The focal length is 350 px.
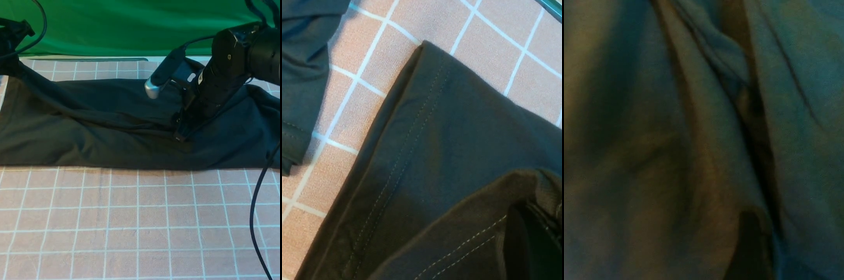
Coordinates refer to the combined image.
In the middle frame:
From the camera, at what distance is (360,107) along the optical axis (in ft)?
0.674

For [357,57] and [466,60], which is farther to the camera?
[466,60]

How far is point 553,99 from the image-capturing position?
260mm

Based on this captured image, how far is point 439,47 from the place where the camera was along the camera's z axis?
226 mm

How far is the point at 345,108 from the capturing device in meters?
0.201

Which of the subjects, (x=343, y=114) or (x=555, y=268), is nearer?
(x=555, y=268)

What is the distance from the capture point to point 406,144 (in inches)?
8.35

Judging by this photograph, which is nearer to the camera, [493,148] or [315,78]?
[315,78]

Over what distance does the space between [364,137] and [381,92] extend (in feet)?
0.096

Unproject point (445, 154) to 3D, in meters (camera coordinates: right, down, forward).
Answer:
(0.015, 0.009, 0.222)

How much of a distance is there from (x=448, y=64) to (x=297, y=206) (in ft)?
0.410

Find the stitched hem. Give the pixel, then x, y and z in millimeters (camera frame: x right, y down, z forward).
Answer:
[415, 128], at (-4, -7, 215)

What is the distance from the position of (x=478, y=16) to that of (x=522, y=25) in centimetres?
3.5

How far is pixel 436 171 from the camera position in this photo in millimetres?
219

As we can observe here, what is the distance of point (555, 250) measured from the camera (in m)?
0.091

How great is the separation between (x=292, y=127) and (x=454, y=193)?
0.344 ft

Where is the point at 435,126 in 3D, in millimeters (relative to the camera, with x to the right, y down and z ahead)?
(9, -9, 220)

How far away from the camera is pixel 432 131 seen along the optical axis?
21.9 centimetres
